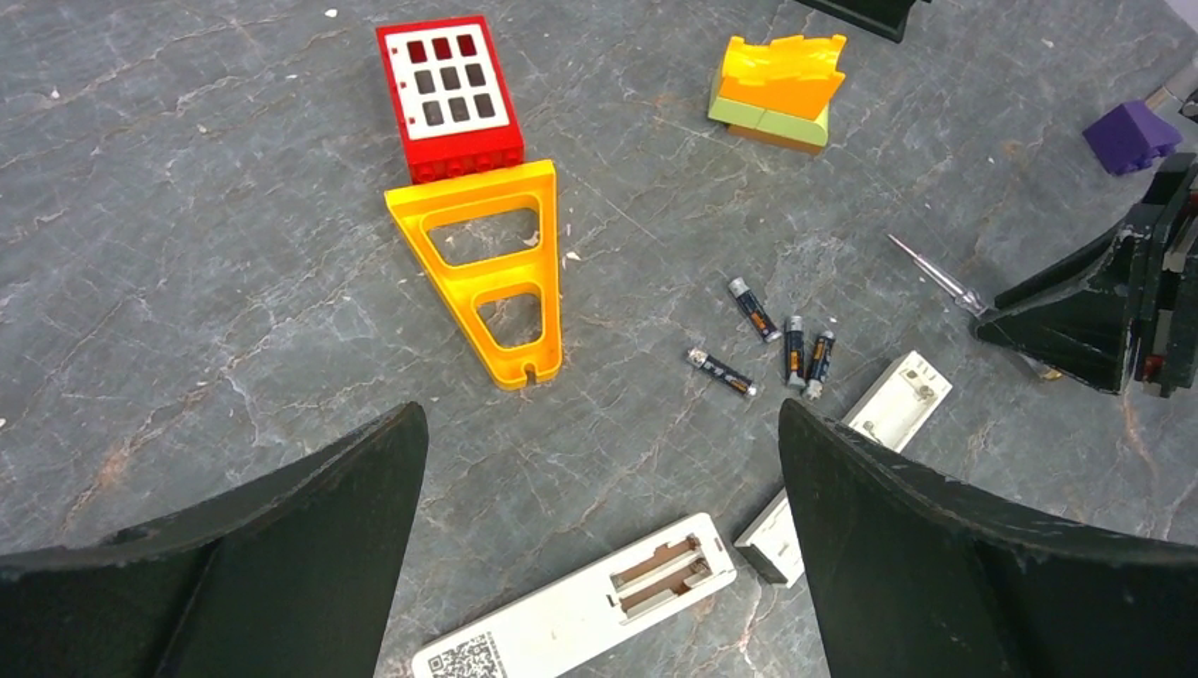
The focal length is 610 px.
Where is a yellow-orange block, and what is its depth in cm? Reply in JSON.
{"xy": [776, 88], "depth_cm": 36.0}
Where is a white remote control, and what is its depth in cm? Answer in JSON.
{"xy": [594, 609], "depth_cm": 27.3}
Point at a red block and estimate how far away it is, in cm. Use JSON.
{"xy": [448, 96], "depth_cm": 33.8}
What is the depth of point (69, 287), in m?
0.305
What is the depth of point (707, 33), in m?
0.429
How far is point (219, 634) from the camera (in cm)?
7.0
